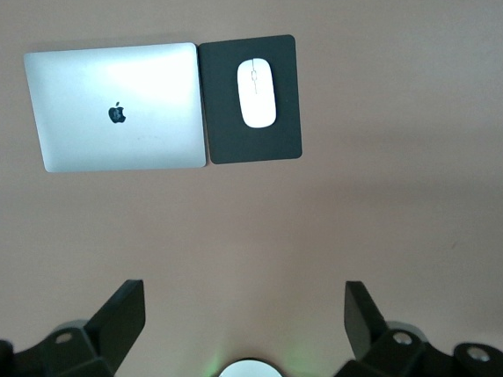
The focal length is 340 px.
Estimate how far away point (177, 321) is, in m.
0.691
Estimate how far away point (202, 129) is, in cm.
59.2
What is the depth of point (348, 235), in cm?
63.4
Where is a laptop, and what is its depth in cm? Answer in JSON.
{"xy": [115, 108], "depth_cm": 59.2}
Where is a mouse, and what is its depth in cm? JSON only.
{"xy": [256, 89], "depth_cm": 57.1}
